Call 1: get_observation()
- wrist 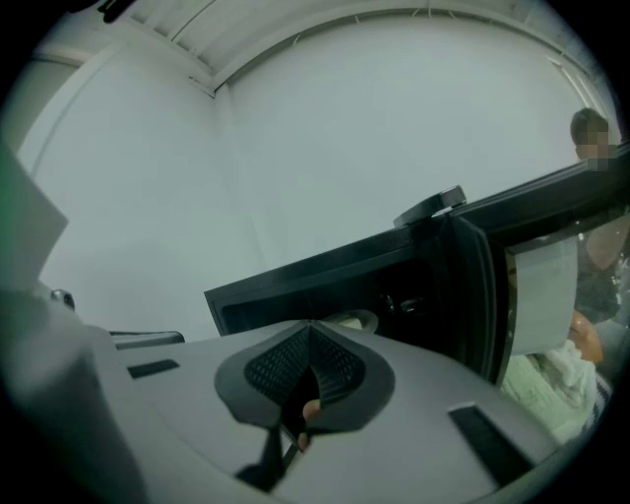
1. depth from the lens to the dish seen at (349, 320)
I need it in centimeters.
27.2cm
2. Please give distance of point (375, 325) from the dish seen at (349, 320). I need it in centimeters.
5.0cm
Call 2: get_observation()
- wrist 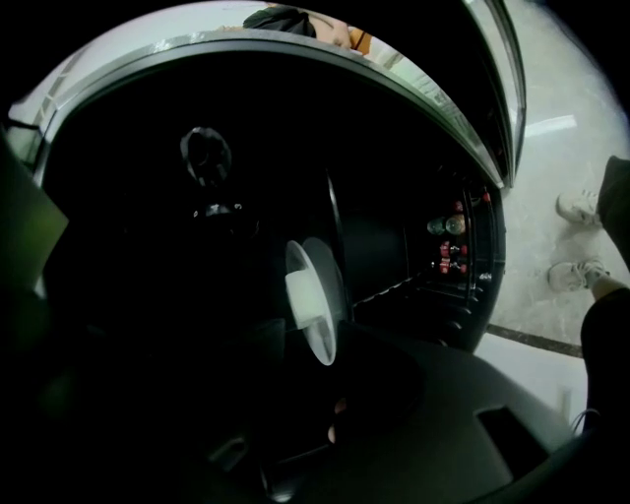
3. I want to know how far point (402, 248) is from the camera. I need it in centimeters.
47.9cm
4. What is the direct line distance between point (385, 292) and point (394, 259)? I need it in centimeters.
11.6cm
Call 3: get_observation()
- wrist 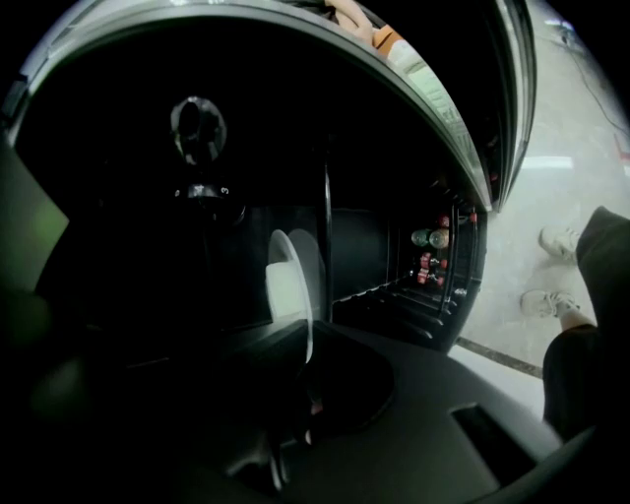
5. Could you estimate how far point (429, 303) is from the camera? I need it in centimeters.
38.5cm
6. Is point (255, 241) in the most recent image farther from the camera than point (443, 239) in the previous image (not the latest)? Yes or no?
no
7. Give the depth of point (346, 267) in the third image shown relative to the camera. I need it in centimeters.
44.0cm
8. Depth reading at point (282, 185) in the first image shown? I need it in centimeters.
65.8cm
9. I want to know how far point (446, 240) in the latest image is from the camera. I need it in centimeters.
40.1cm
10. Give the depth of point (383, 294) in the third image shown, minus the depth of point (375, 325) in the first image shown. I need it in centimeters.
22.4cm
